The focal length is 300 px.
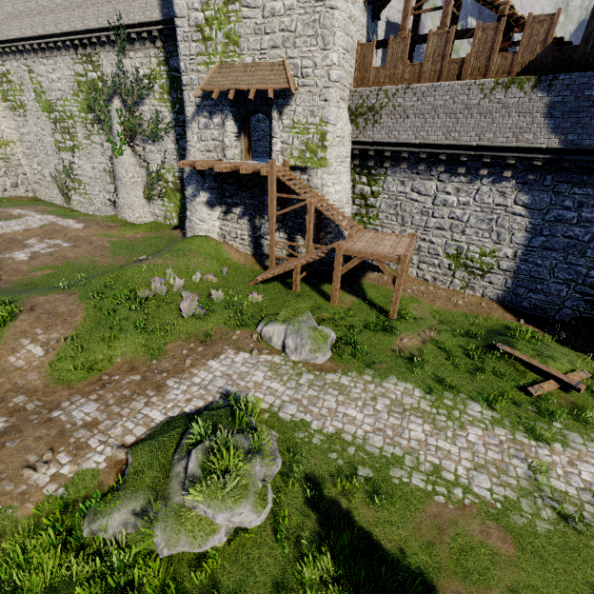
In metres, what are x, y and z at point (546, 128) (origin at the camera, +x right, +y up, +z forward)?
(10.38, 6.97, 12.63)

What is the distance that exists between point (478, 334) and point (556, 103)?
9.88 metres

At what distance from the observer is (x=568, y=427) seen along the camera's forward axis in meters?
9.57

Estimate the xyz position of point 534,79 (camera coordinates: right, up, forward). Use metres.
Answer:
(9.67, 8.85, 12.40)

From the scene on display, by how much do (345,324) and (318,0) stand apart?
15.1 m

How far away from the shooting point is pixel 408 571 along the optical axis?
6131 millimetres

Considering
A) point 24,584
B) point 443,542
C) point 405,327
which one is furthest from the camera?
point 405,327

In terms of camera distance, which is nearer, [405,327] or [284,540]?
[284,540]

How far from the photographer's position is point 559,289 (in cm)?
1449

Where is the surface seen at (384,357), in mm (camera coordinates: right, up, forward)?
(3534, -2459, 12312)

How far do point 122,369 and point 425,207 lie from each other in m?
16.7

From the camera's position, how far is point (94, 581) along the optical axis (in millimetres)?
5718

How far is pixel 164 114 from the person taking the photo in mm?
23239

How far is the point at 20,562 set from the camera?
238 inches

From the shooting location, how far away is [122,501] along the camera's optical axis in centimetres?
685

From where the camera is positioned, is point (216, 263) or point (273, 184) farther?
point (216, 263)

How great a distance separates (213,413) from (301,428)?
2.64 metres

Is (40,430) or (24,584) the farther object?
(40,430)

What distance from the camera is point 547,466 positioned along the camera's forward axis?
8.35m

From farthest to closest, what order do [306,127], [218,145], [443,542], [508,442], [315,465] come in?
[218,145], [306,127], [508,442], [315,465], [443,542]

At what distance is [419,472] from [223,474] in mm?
5145

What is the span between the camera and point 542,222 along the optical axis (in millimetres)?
14084

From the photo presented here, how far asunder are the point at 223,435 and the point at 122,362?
6.51 metres
